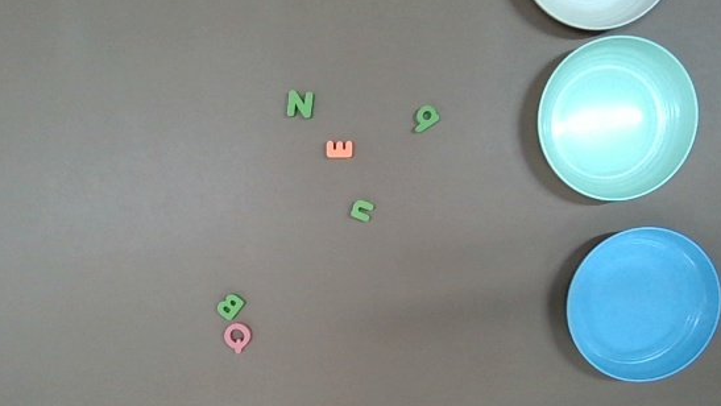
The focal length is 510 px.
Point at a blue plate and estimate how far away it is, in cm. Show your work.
Position in the image: (645, 299)
Edges: (643, 228), (643, 380)
Size in the image = 380 - 228 = 152 px
Actual size: about 19.6 cm
Distance = focal length * actual size / size in the image = 510 * 19.6 / 152 = 65.8 cm
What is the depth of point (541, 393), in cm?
67.2
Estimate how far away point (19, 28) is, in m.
0.620
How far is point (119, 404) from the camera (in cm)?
66.4
